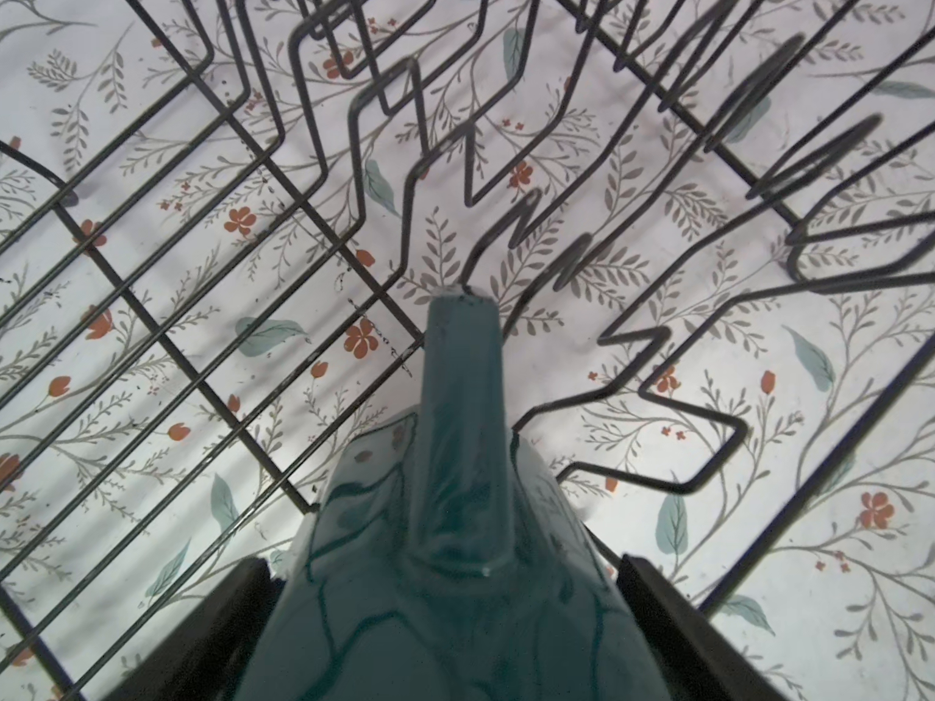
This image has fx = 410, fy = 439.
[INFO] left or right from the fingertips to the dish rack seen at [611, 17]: right
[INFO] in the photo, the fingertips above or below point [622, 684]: above
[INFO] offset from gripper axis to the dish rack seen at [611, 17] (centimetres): right 8.8 and up 13.6
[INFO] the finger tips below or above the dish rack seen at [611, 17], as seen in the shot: below
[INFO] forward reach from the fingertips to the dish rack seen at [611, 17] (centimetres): 19.7
